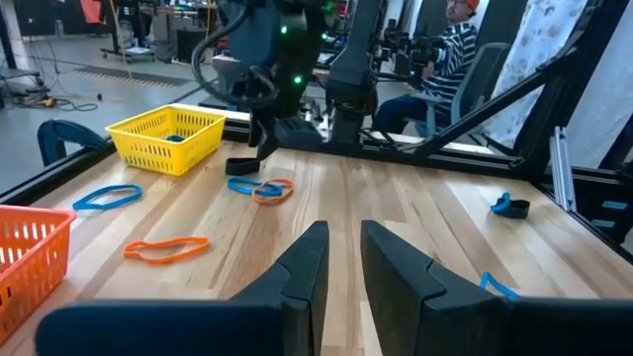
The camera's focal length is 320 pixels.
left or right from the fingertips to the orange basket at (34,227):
Left.
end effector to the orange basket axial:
5.2 inches.
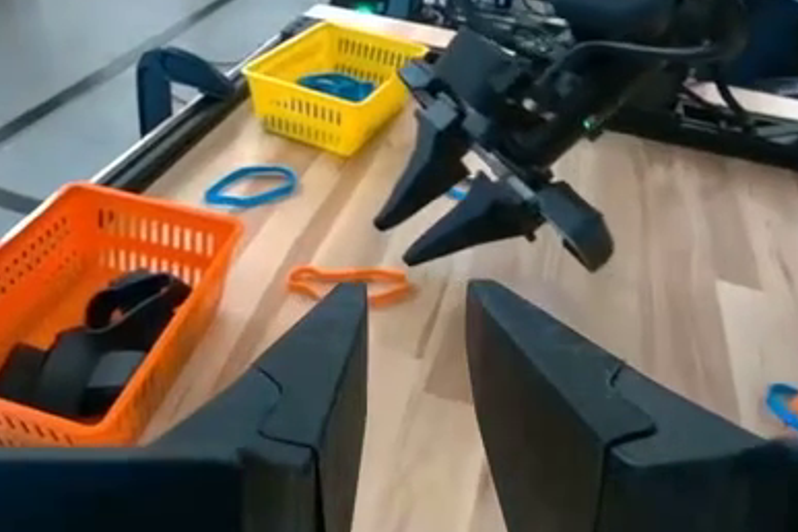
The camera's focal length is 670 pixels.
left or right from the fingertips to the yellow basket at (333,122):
Left.
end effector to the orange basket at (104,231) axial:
10.7 inches.
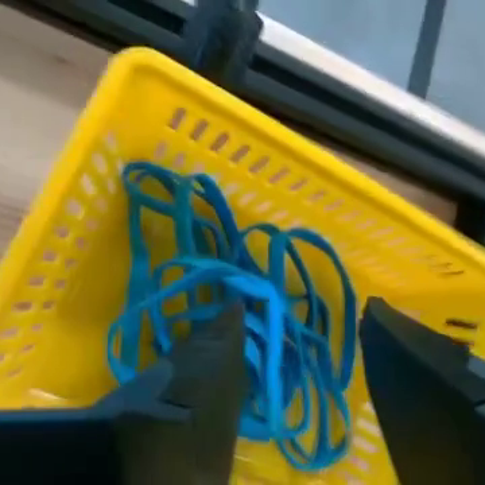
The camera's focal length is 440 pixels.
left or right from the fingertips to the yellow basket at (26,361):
Left.
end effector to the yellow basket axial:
0.6 inches.
